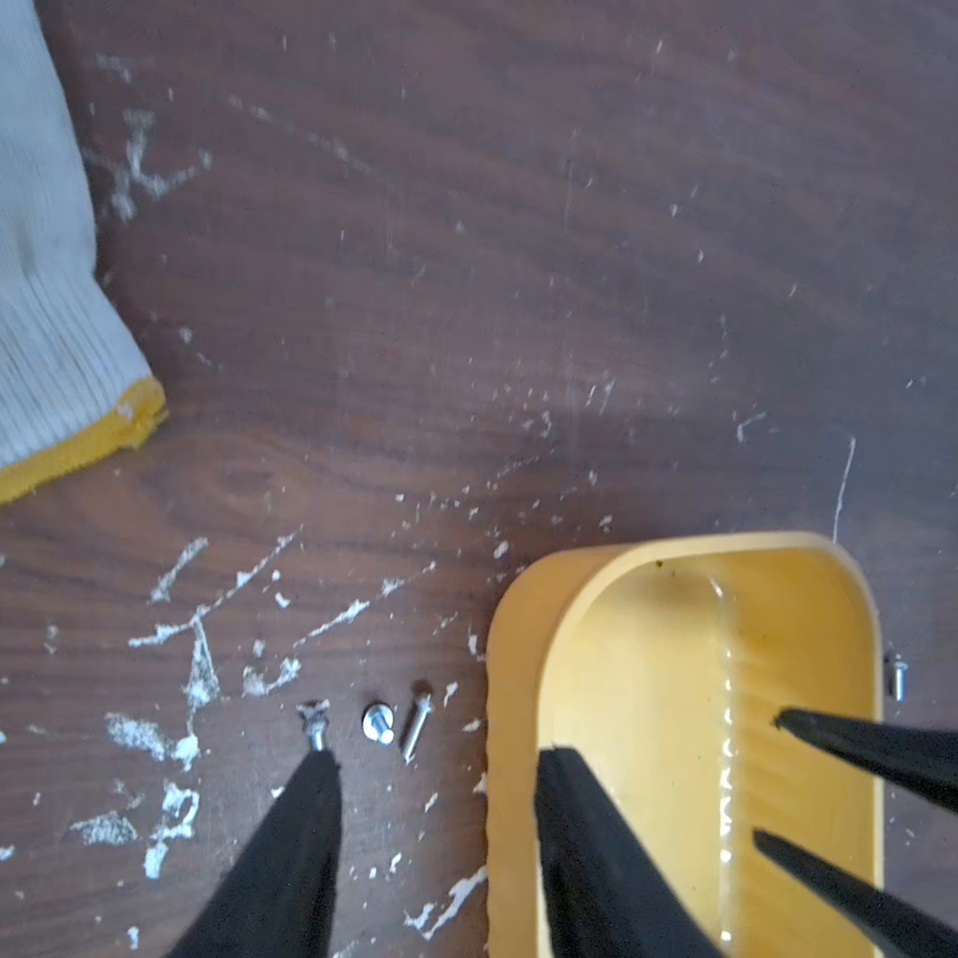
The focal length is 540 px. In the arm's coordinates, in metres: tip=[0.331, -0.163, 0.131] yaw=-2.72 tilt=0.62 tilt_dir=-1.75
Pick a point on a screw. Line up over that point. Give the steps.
Screw: pixel (423, 700)
Where the gripper would land: (315, 625)
Error right in the image ≈ 0.042 m
Error up in the image ≈ -0.030 m
Image right, in the arm's axes = (cos(yaw), sin(yaw)) = (cos(-2.72), sin(-2.72)) = (-0.912, -0.409)
Image up, in the arm's axes = (-sin(yaw), cos(yaw)) = (0.409, -0.912)
Move = error right * image right + error up * image up = 0.042 * (-0.912, -0.409) + (-0.030) * (0.409, -0.912) = (-0.051, 0.010) m
New position = tip + move = (0.331, -0.163) + (-0.051, 0.010) = (0.280, -0.153) m
Length of the move = sqrt((-0.051)^2 + 0.010^2) = 0.052 m
Lined up before moving (within 0.02 m)? 0.052 >= 0.02, so no
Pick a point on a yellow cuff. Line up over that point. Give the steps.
Yellow cuff: pixel (125, 427)
Where the gripper would land: (315, 625)
Error right in the image ≈ -0.063 m
Error up in the image ≈ 0.068 m
Image right, in the arm's axes = (cos(yaw), sin(yaw)) = (cos(-2.72), sin(-2.72)) = (-0.912, -0.409)
Image up, in the arm's axes = (-sin(yaw), cos(yaw)) = (0.409, -0.912)
Move = error right * image right + error up * image up = -0.063 * (-0.912, -0.409) + 0.068 * (0.409, -0.912) = (0.085, -0.036) m
New position = tip + move = (0.331, -0.163) + (0.085, -0.036) = (0.416, -0.199) m
Length of the move = sqrt(0.085^2 + (-0.036)^2) = 0.092 m
Lined up before moving (within 0.02 m)? 0.092 >= 0.02, so no
